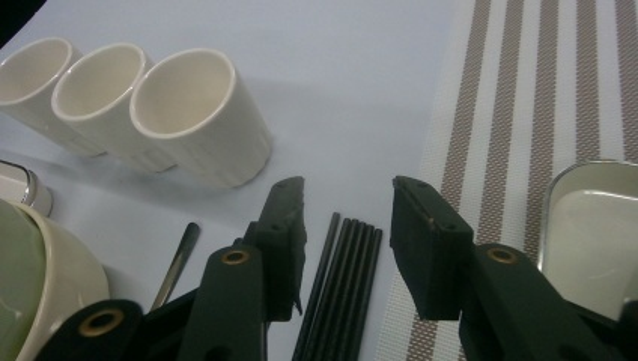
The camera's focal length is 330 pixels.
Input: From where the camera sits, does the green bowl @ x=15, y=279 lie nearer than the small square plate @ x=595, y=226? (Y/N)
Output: Y.
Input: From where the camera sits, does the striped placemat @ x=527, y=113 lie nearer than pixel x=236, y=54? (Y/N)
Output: Y.
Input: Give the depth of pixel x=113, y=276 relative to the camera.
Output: 21.0 cm.
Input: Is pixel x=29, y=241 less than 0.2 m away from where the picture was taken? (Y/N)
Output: Y.
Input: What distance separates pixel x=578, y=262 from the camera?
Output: 15.9 cm.
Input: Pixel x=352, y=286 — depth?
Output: 17.4 cm.
